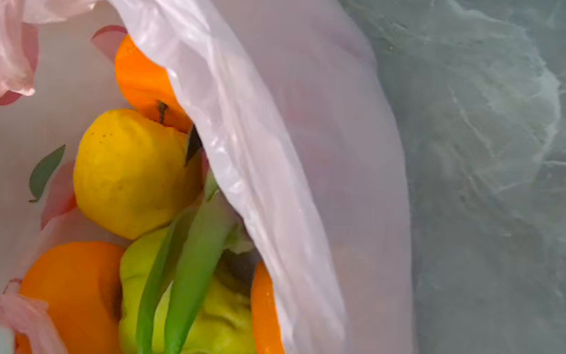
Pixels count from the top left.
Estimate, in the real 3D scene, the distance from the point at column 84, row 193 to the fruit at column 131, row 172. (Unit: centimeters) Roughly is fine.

Around 3 cm, point to point.

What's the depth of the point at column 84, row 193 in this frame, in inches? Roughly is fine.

Maybe 10 in.

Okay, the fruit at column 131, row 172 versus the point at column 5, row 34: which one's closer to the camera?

The point at column 5, row 34 is closest.

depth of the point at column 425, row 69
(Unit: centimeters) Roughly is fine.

Approximately 29 cm.

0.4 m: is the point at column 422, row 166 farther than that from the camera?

No

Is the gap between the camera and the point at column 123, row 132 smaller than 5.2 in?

No

